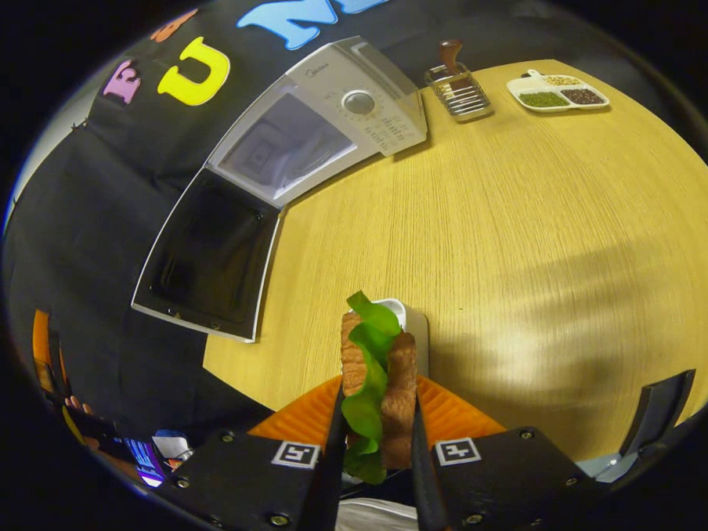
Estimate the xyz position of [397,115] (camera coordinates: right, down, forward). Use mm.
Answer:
(55, -237, 287)

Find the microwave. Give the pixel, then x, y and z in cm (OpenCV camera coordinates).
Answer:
[279, 143], at (-15.2, -27.3, 42.9)

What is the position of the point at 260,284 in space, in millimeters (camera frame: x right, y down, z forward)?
(-183, 41, 464)

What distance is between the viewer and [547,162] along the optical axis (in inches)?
7.54

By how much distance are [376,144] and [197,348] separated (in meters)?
1.263

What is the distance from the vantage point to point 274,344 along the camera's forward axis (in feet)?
1.265

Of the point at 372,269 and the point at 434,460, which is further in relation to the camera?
the point at 372,269

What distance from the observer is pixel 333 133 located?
0.408 metres

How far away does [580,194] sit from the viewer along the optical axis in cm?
15.7

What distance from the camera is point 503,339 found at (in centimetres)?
17.1

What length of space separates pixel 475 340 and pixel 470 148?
0.274 m

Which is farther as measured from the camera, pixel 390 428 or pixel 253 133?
pixel 253 133

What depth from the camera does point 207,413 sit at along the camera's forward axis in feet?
2.935

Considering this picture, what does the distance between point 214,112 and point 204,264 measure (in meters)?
0.671

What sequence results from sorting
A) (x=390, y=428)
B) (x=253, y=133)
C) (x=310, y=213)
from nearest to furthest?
(x=390, y=428) < (x=253, y=133) < (x=310, y=213)

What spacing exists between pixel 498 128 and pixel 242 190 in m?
0.505

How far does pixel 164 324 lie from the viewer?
3.170 ft

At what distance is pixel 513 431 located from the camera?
55 mm
